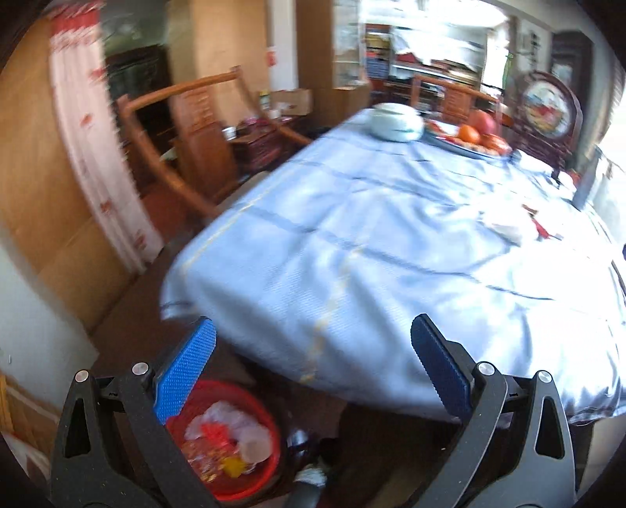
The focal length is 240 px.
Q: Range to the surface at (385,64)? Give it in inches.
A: 151.8 inches
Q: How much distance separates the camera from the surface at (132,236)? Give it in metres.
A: 1.248 metres
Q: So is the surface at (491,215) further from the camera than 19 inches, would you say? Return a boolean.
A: False
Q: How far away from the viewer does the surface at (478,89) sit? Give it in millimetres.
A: 2985 millimetres
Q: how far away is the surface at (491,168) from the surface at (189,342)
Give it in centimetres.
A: 69.3 centimetres
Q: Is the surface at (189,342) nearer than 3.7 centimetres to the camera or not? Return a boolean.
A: False
